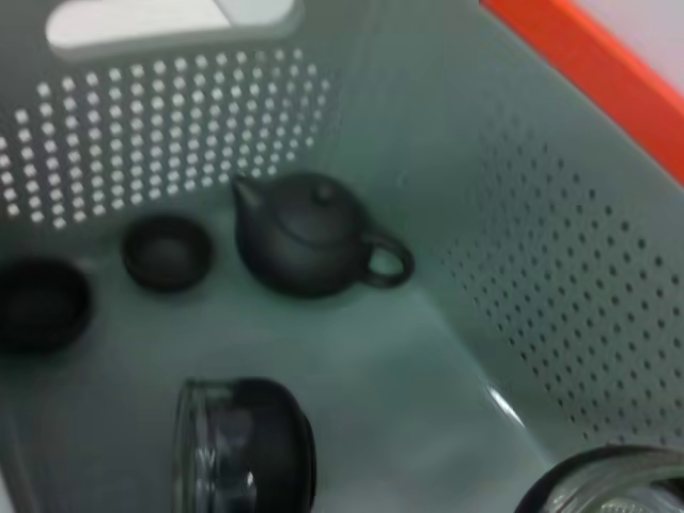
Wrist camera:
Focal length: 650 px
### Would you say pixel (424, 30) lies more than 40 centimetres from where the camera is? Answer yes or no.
No.

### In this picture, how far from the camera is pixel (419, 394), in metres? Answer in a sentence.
The z-distance from the camera to pixel (419, 394) is 0.364 metres.

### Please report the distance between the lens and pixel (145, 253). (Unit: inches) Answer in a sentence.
Measured from the camera, pixel (145, 253) is 14.0 inches away.

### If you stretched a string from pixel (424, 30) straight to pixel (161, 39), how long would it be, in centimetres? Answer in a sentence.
As the crow flies, pixel (424, 30) to pixel (161, 39) is 12.7 centimetres.

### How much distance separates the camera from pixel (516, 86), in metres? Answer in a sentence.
From the lens, pixel (516, 86) is about 0.303 metres away.

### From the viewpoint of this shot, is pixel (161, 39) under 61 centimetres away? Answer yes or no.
Yes.

